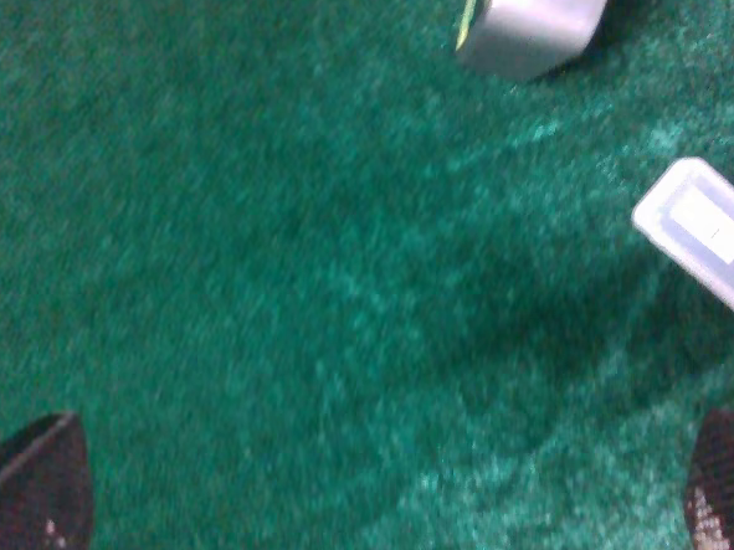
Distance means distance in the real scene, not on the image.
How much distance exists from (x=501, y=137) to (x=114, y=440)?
8.91 inches

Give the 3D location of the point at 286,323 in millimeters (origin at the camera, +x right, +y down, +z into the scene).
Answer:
(-37, 22, 347)

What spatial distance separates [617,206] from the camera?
34.0 cm

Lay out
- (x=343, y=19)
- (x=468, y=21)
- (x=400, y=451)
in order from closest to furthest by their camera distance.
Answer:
(x=468, y=21) → (x=343, y=19) → (x=400, y=451)

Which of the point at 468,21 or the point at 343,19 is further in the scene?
the point at 343,19

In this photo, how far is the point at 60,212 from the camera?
13.41 inches

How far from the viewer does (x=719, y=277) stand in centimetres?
33.4

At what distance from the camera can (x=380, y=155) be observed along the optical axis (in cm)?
33.7

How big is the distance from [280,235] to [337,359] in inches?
2.49

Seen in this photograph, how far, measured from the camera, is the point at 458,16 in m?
0.329

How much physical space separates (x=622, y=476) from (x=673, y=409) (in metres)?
0.039

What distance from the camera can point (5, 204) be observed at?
34.0 centimetres

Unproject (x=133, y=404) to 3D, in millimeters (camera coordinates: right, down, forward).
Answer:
(-109, 60, 352)

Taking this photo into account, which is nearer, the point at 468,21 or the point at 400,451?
the point at 468,21

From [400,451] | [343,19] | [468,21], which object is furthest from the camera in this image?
[400,451]

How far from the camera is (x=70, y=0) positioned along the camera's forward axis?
1.078 feet

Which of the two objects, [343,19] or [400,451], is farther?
[400,451]

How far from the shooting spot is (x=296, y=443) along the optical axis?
35.5cm

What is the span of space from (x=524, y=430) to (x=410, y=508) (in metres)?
0.066

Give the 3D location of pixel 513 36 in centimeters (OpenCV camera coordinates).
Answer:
(4.8, -7.9, 25.1)

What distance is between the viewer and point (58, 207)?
0.340 meters

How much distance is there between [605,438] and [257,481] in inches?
6.49

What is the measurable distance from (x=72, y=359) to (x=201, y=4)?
0.170 m
